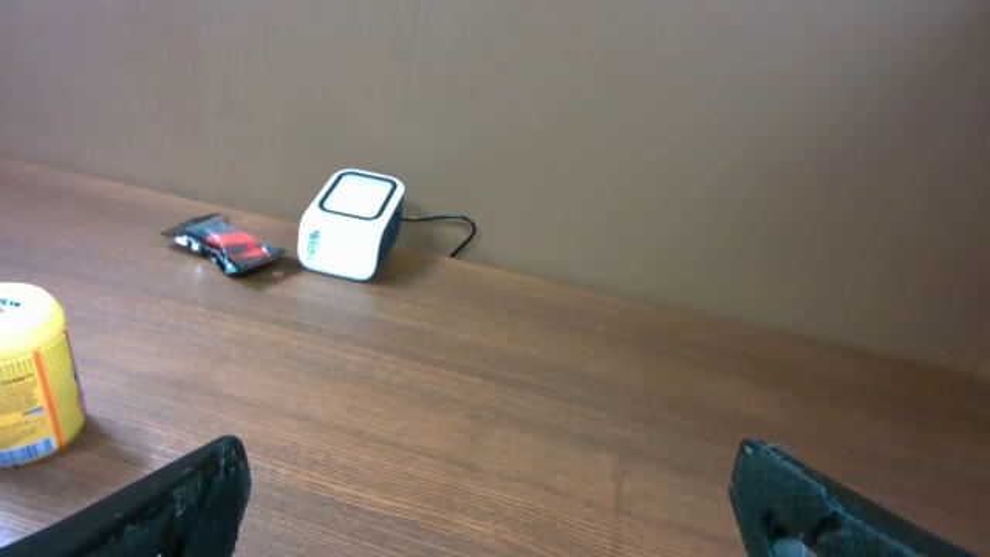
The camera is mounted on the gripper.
Input: Could you estimate how far the round can @ (42, 409) is from the fingertips of the gripper?
Output: ~312 mm.
